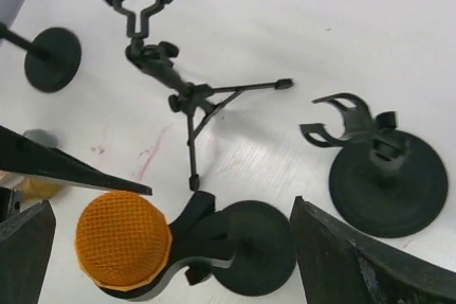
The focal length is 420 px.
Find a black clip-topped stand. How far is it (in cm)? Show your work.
Location: (389, 185)
Edge pixels: (329, 183), (422, 140)
Apparent size = sqrt((422 - 329)**2 + (183 - 140)**2) = 102 px
Actual size ~ 10.3 cm
Distance from the camera = focal length * actual size / apparent size = 420 * 10.3 / 102 = 42.4 cm
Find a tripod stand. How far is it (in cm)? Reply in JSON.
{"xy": [154, 61], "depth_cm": 37.7}
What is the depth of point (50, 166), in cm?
22.7
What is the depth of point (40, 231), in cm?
13.6
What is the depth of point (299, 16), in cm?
51.9
